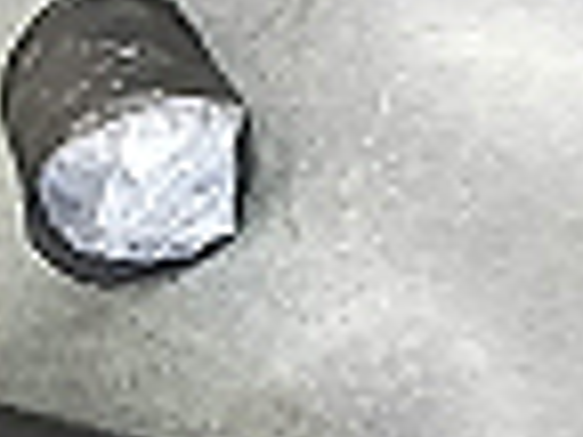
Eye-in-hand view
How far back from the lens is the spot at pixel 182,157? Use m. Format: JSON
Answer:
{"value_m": 0.744}
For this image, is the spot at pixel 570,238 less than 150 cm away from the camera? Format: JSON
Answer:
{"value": true}
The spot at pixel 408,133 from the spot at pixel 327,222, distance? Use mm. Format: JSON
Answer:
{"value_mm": 130}
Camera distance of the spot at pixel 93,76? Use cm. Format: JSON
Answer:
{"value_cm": 71.8}
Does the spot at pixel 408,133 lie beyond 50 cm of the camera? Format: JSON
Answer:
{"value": true}
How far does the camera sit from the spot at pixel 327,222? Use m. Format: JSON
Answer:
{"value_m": 0.847}
